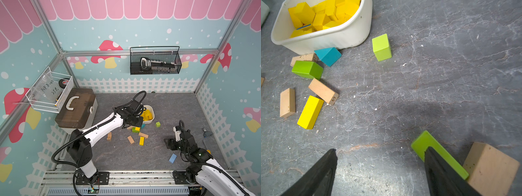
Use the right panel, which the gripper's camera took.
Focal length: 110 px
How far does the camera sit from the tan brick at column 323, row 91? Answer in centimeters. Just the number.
21.4
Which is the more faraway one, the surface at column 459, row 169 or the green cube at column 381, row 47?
green cube at column 381, row 47
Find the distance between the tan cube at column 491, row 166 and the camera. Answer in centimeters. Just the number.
12.9
